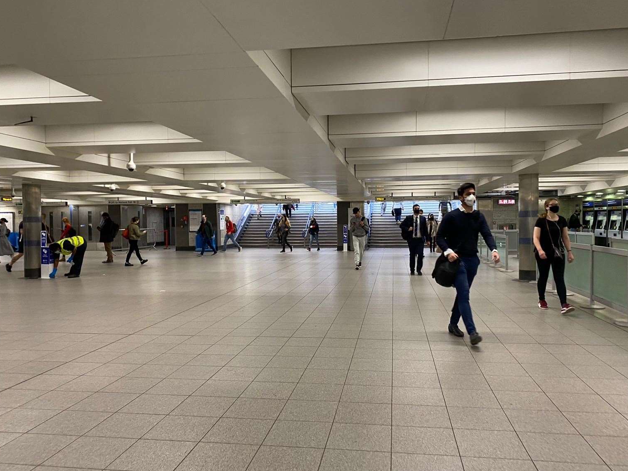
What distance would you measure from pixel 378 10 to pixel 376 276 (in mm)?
9507

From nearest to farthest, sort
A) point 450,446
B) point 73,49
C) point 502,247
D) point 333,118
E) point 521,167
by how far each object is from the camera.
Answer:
point 450,446 → point 73,49 → point 333,118 → point 521,167 → point 502,247

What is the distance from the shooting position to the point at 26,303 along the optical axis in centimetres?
856

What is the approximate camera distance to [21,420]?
339cm

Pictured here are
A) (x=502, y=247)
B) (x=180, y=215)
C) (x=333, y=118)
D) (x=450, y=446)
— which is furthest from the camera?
(x=180, y=215)

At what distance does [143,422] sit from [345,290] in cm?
672

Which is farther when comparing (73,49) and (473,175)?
(473,175)

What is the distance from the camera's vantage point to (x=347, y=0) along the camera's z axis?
2995mm

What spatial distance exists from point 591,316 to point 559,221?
1510 millimetres

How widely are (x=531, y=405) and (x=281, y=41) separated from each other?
11.2 feet

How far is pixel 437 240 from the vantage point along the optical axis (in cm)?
550

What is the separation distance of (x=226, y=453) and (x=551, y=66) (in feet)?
15.3

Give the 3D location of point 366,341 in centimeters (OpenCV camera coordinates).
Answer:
(63, 127, 548)

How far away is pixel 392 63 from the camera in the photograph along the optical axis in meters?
4.90

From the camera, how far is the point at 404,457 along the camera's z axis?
108 inches

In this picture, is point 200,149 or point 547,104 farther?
point 200,149

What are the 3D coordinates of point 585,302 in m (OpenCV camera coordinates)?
(4.79, 1.19, 8.05)

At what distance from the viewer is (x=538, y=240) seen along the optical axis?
719cm

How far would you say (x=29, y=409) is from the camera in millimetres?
3595

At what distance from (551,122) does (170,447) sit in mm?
7138

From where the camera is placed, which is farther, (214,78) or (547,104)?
(547,104)

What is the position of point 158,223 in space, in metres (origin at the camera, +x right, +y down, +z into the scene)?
(-10.80, -0.84, 31.99)

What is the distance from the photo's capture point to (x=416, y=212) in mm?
12998
